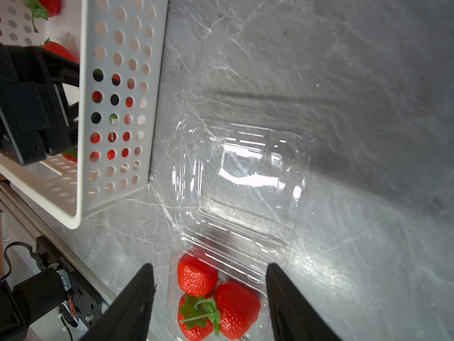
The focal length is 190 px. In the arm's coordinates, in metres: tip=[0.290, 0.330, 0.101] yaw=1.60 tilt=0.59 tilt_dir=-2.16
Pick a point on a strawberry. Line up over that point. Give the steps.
Strawberry: pixel (238, 304)
Spot straight below the gripper: (259, 214)
Gap right in the image: about -0.009 m
Gap up in the image: about -0.068 m
Image right, in the arm's axes = (cos(yaw), sin(yaw)) = (cos(1.60), sin(1.60)) = (-0.029, 1.000)
Image up, in the arm's axes = (-sin(yaw), cos(yaw)) = (-1.000, -0.029)
Move = gap right * image right + gap up * image up = -0.009 * (-0.029, 1.000) + (-0.068) * (-1.000, -0.029) = (0.068, -0.007) m
Goal = tip + move = (0.290, 0.330) + (0.068, -0.007) = (0.358, 0.323) m
Length of the move = sqrt(0.068^2 + (-0.007)^2) = 0.068 m
Lined up to begin with (within 0.02 m)? 0.068 >= 0.02, so no
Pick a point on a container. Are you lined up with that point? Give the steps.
Container: pixel (240, 168)
Spot straight below the gripper: (259, 214)
Gap right in the image: about -0.018 m
Gap up in the image: about 0.037 m
Image right, in the arm's axes = (cos(yaw), sin(yaw)) = (cos(1.60), sin(1.60)) = (-0.029, 1.000)
Image up, in the arm's axes = (-sin(yaw), cos(yaw)) = (-1.000, -0.029)
Move = gap right * image right + gap up * image up = -0.018 * (-0.029, 1.000) + 0.037 * (-1.000, -0.029) = (-0.036, -0.019) m
Goal = tip + move = (0.290, 0.330) + (-0.036, -0.019) = (0.254, 0.311) m
Length of the move = sqrt((-0.036)^2 + (-0.019)^2) = 0.041 m
Lined up (within 0.02 m)? 0.041 >= 0.02, so no
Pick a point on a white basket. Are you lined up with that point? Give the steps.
White basket: pixel (118, 30)
Spot straight below the gripper: (259, 214)
Gap right in the image: about -0.099 m
Gap up in the image: about 0.137 m
Image right, in the arm's axes = (cos(yaw), sin(yaw)) = (cos(1.60), sin(1.60)) = (-0.029, 1.000)
Image up, in the arm's axes = (-sin(yaw), cos(yaw)) = (-1.000, -0.029)
Move = gap right * image right + gap up * image up = -0.099 * (-0.029, 1.000) + 0.137 * (-1.000, -0.029) = (-0.134, -0.103) m
Goal = tip + move = (0.290, 0.330) + (-0.134, -0.103) = (0.156, 0.227) m
Length of the move = sqrt((-0.134)^2 + (-0.103)^2) = 0.169 m
Lined up (within 0.02 m)? 0.169 >= 0.02, so no
